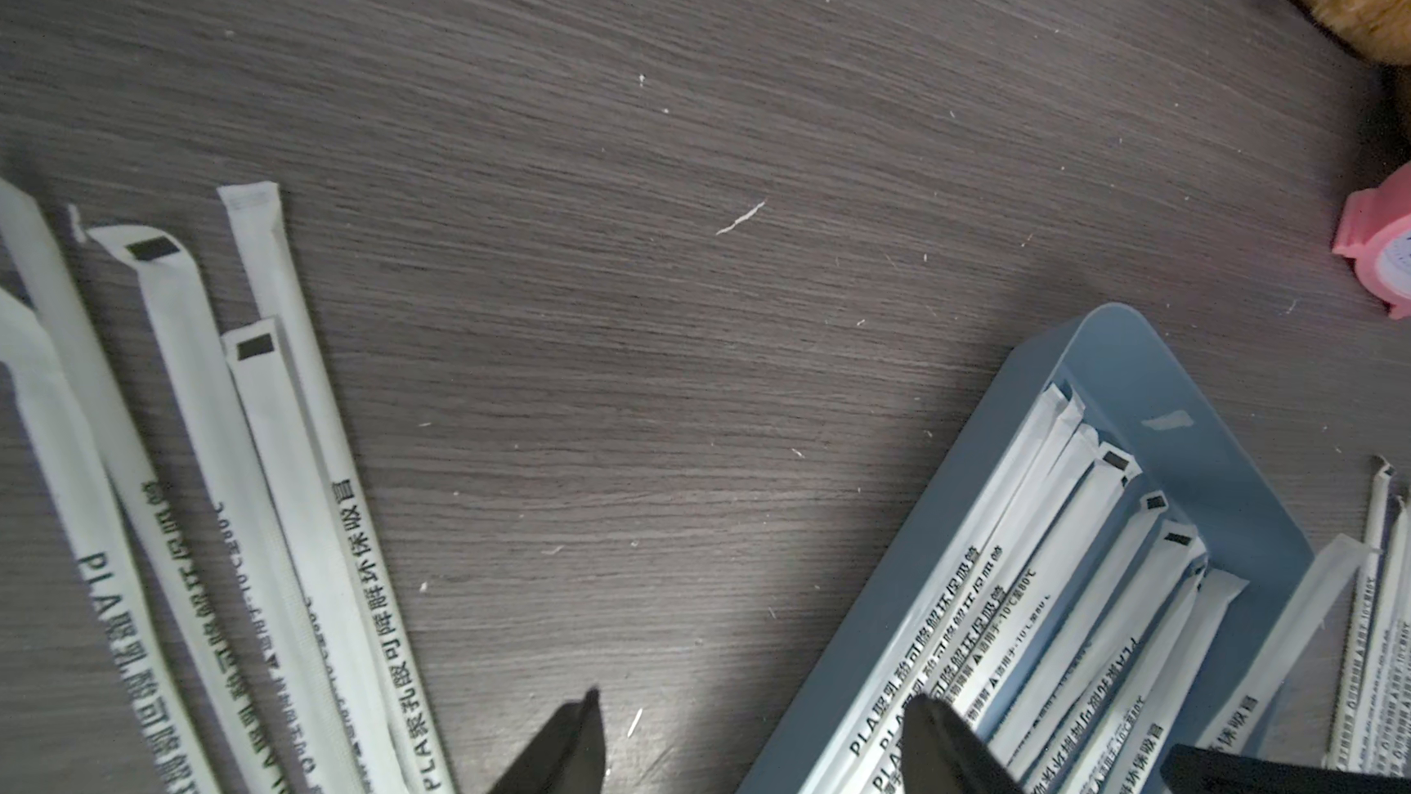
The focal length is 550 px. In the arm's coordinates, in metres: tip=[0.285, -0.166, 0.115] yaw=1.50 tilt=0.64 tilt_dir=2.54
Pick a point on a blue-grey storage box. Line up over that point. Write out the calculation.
Blue-grey storage box: pixel (1101, 356)
Going straight down, the gripper lands at: (637, 607)
Error right in the image ≈ 0.189 m
Error up in the image ≈ 0.088 m
Image right, in the arm's axes = (cos(yaw), sin(yaw)) = (cos(1.50), sin(1.50)) = (0.071, 0.997)
Image up, in the arm's axes = (-sin(yaw), cos(yaw)) = (-0.997, 0.071)
Move = error right * image right + error up * image up = 0.189 * (0.071, 0.997) + 0.088 * (-0.997, 0.071) = (-0.074, 0.195) m
Target = tip + move = (0.285, -0.166) + (-0.074, 0.195) = (0.211, 0.029) m
Distance to move = sqrt((-0.074)^2 + 0.195^2) = 0.209 m
Lined up already (within 0.02 m)? 0.209 >= 0.02, so no
